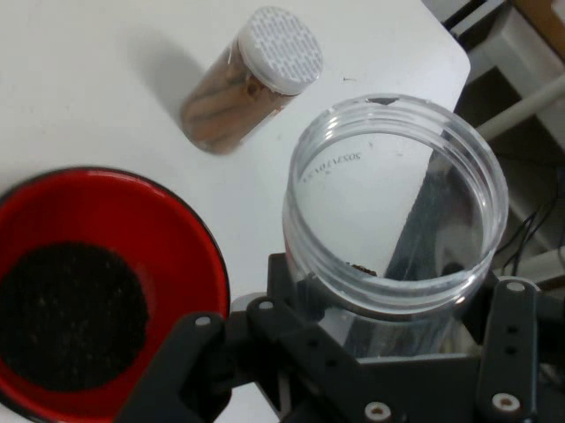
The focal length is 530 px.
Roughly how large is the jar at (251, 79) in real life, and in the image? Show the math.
Actual span ≈ 13.0 cm
Edge pixels: (190, 140), (305, 26)
Span in the image = √((305 − 190)² + (140 − 26)²) = 162 px
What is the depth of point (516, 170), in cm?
136.6
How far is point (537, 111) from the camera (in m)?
1.156
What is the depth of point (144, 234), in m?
0.363
